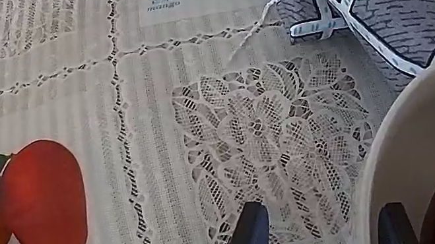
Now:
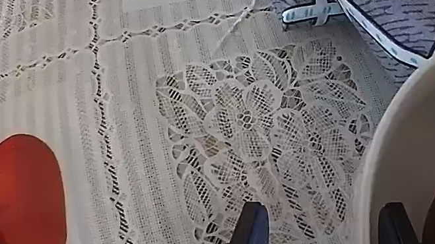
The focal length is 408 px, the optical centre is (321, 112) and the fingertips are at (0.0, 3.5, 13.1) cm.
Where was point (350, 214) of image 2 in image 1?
[353, 215]
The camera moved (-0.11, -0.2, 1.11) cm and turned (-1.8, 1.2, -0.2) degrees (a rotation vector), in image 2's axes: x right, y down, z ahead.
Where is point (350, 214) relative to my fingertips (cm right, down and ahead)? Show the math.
Match in image 1: (353, 215)
Lens distortion: small
Without the rotation = (353, 215) rotated by (1.8, -1.2, 0.2) degrees = (344, 201)
Parallax in y = 201 - 214 = -13 px
Pixels from centre = 201 - 112 = 89 px
Depth = (focal length * move down - pixels from centre * move ahead) / parallax = (408 * (-0.2) - 89 * 1.11) / (-13) = (-81.6 - 98.79) / (-13) = -180.39 / (-13) = 13.9 cm
Right of the camera = (x - centre x) * depth / focal length = (350 - 321) * 13.9 / 408 = 1.0 cm
Down from the camera = (y - centre y) * depth / focal length = (214 - 112) * 13.9 / 408 = 3.5 cm
Offset = (right, down, depth) - fingertips = (1.0, 3.5, 13.9) - (0.0, 3.5, 13.1) = (1.0, 0.0, 0.8) cm
Is that point where the fingertips would close? maybe
